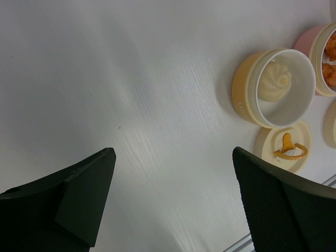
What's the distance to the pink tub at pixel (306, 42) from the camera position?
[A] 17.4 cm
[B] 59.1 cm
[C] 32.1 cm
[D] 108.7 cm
C
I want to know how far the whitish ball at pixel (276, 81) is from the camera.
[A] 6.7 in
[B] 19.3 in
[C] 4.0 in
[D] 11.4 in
D
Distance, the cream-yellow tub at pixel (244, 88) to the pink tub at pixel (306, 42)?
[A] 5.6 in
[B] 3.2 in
A
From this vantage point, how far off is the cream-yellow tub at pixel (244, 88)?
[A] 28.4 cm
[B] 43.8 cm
A
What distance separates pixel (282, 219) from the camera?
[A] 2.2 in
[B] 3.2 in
B
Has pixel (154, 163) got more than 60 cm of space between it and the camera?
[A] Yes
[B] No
B
